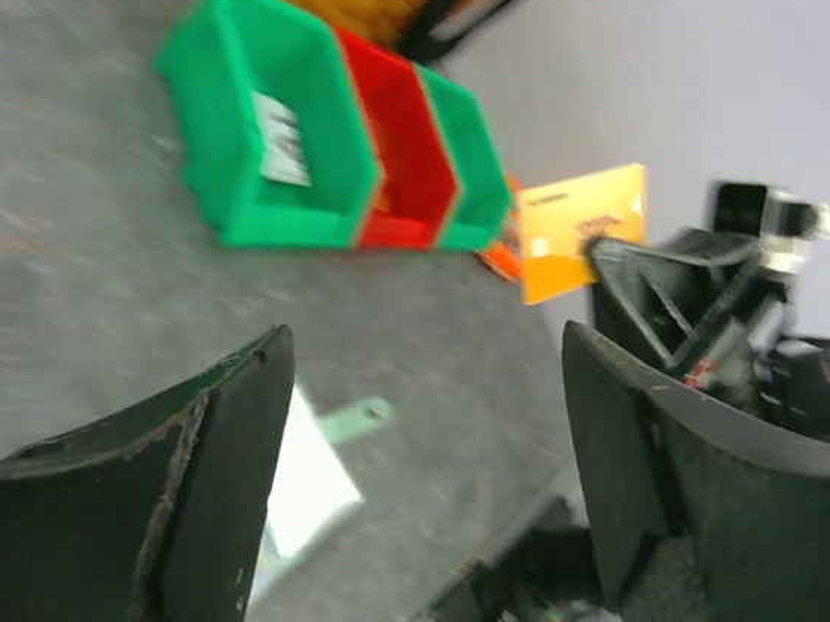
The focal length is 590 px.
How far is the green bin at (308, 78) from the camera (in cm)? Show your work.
True span ≈ 13.4 cm
Edge pixels: (183, 137), (350, 81)
Span in pixels = √((350 - 183)² + (137 - 81)²) = 176 px
Distance from the camera = focal length × true span / span in pixels = 590 × 13.4 / 176 = 44.9 cm
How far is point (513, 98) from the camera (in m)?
0.847
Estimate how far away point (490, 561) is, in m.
0.502
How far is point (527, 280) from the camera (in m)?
0.265
